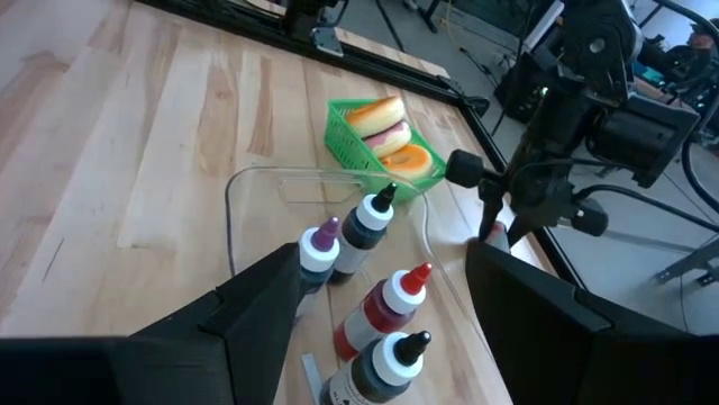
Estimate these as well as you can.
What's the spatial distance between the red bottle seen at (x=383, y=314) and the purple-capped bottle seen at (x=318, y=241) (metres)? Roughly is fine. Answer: 0.07
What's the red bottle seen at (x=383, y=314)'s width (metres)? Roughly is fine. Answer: 0.03
